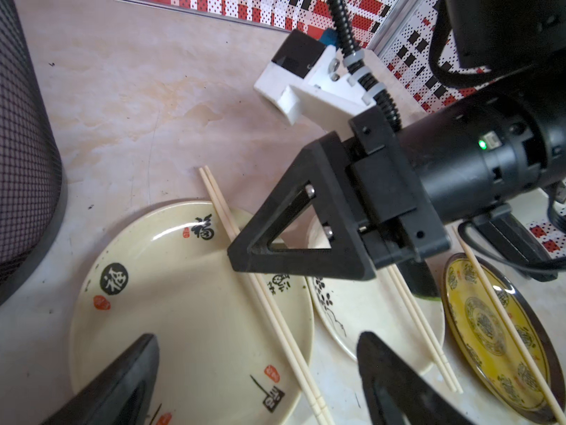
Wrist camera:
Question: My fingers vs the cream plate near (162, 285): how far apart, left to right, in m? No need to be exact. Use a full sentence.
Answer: To be in line with the cream plate near (162, 285), the fingertips should slide 0.06 m to the left.

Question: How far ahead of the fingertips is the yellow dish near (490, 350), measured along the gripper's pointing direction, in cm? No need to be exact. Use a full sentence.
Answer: Moving straight along its axis, the tool tip reaches the level of the yellow dish near (490, 350) after 9 cm.

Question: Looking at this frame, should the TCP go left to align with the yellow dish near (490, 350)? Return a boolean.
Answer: false

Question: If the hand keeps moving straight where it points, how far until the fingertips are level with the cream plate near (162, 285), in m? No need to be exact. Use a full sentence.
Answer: The fingertips would draw level with the cream plate near (162, 285) after a forward move of 0.06 m.

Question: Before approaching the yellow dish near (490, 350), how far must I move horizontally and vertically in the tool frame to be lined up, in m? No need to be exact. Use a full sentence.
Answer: Aligning the claw with the yellow dish near (490, 350) in the gripper frame takes 0.24 m to the right and 0.14 m down.

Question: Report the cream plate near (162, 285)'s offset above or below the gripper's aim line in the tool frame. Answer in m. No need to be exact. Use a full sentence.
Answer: The up/down move of the end effector in its own frame that lines it up with the cream plate near (162, 285) is 0.03 m down.

